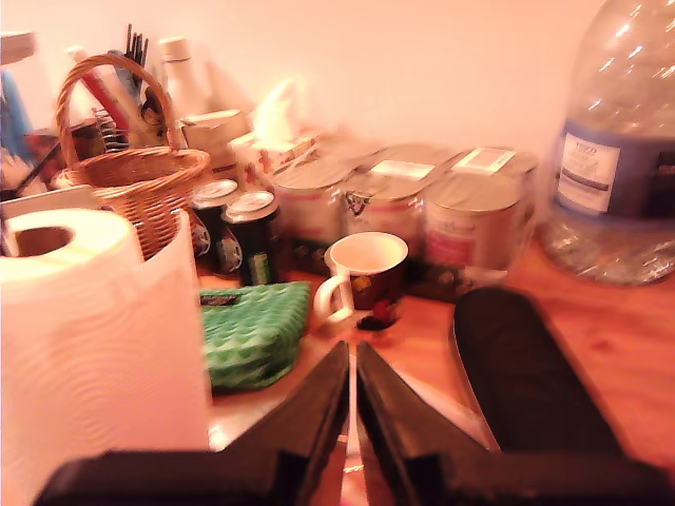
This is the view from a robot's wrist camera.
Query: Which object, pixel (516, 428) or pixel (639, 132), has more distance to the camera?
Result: pixel (639, 132)
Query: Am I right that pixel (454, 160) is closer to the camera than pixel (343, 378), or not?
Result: no
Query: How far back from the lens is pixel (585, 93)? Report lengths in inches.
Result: 20.3 inches
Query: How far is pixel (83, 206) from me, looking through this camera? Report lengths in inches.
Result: 21.5 inches
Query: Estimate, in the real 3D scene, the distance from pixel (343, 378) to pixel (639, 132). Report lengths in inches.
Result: 19.3 inches
